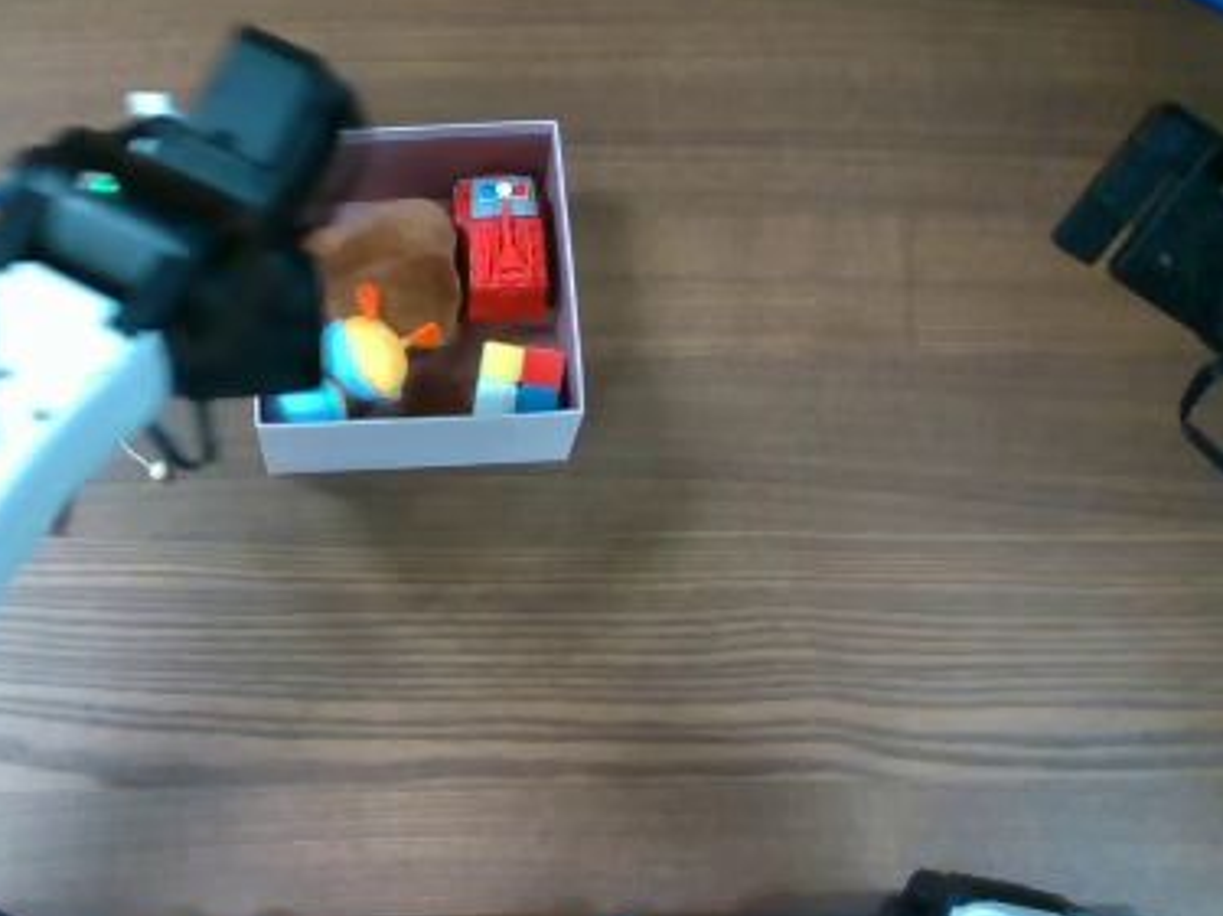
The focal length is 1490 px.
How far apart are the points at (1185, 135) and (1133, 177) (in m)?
0.024
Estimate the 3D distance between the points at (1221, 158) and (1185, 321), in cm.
6.3
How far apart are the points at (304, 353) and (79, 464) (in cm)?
19.7
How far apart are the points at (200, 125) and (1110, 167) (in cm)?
35.6
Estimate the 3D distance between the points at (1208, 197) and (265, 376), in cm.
38.5
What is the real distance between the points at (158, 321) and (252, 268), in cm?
4.9
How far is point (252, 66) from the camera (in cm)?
54.6
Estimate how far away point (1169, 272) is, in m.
0.574
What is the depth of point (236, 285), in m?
0.502
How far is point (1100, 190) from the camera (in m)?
0.591
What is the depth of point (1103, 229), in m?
0.600
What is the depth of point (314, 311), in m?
0.687
